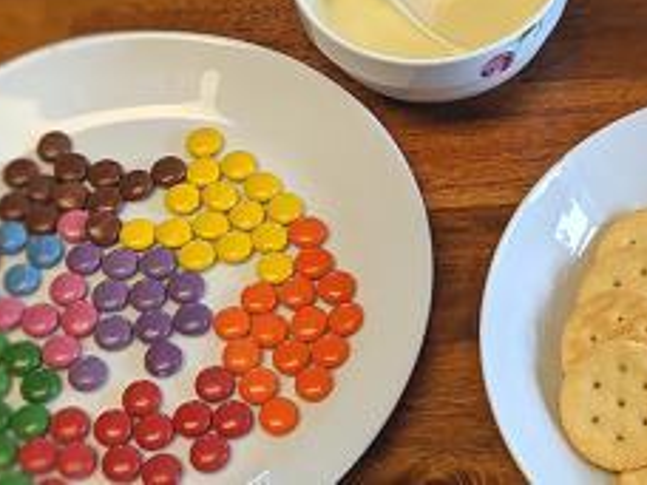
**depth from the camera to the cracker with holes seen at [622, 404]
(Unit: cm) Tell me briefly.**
40.0 centimetres or so.

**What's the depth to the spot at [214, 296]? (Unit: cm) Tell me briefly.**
41.8 centimetres, roughly.

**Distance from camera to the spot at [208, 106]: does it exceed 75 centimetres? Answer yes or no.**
no

